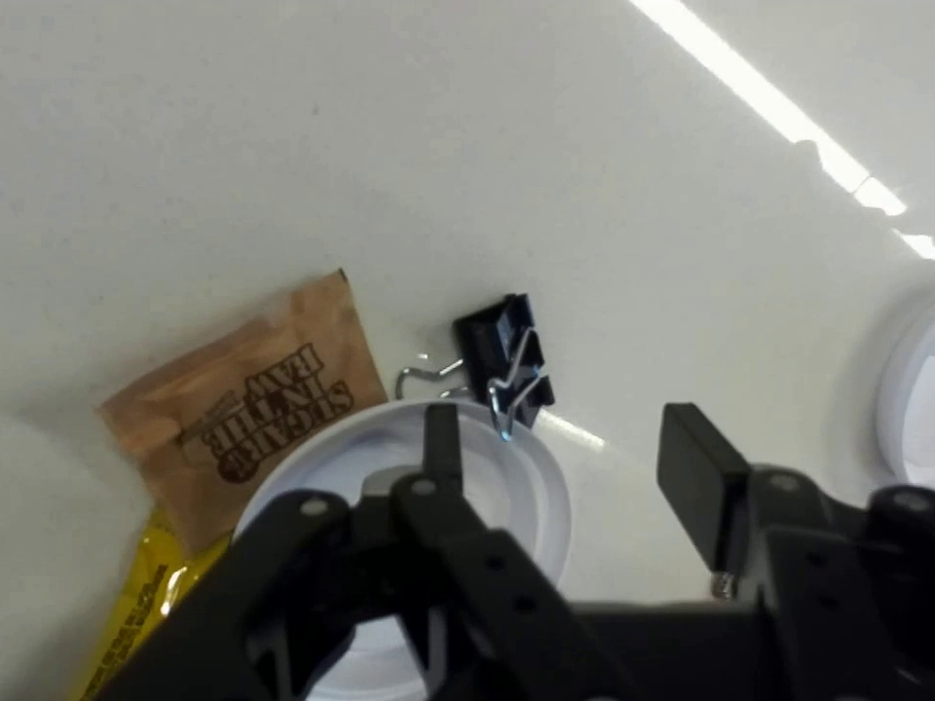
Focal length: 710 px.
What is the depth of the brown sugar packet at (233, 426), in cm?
15.7
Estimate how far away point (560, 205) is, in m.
0.188
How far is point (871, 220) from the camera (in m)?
0.228
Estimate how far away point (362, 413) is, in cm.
16.5
